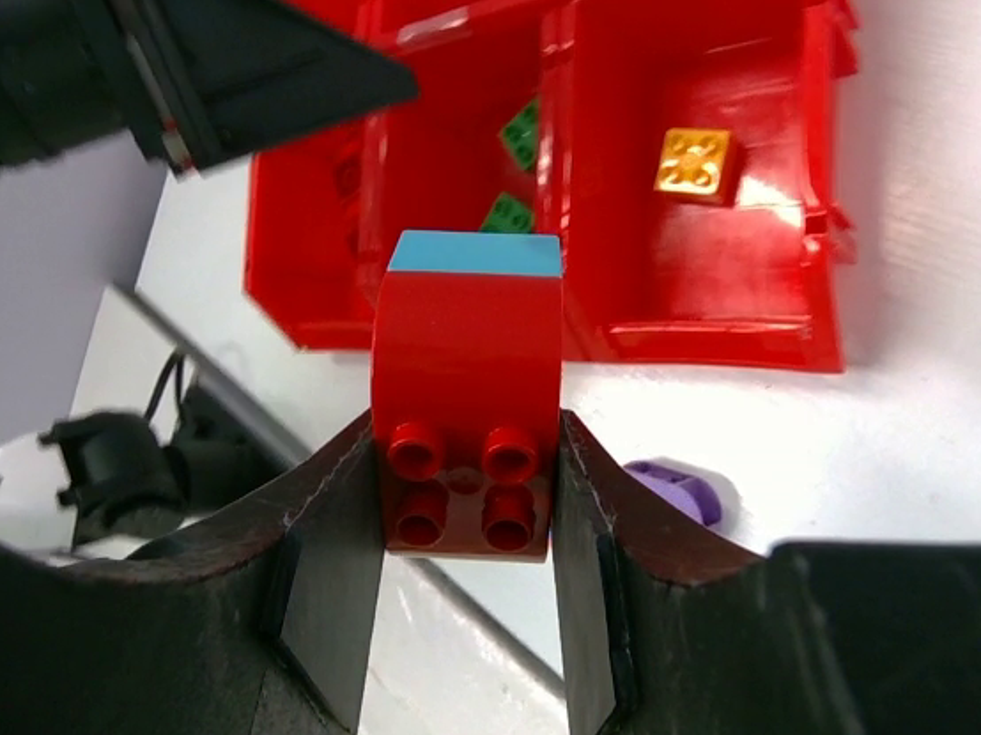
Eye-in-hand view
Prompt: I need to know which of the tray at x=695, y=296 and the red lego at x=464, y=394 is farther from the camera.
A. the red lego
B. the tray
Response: B.

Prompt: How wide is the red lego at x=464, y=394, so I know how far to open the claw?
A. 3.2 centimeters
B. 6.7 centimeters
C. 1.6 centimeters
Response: A.

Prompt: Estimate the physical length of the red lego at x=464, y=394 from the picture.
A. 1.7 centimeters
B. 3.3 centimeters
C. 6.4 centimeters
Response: C.

